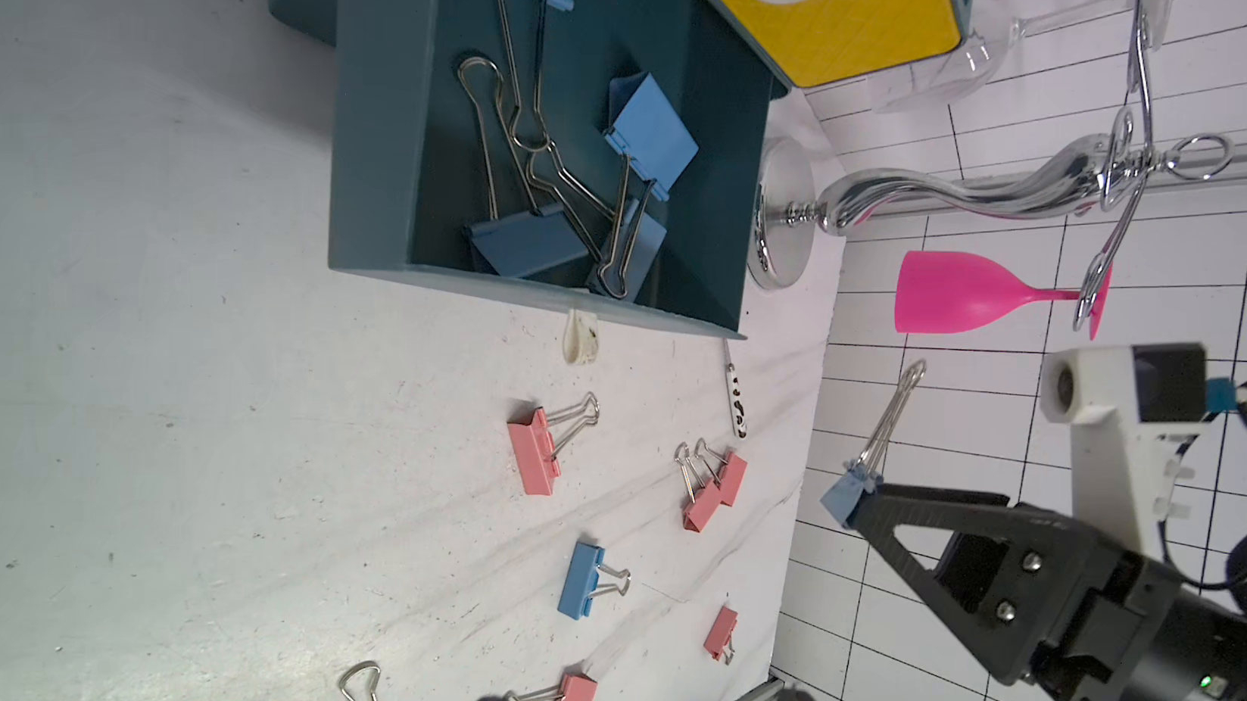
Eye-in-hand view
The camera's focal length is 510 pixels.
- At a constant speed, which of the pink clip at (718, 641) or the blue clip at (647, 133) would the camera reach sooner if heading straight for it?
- The blue clip.
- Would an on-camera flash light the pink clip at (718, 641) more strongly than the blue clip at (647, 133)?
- No.
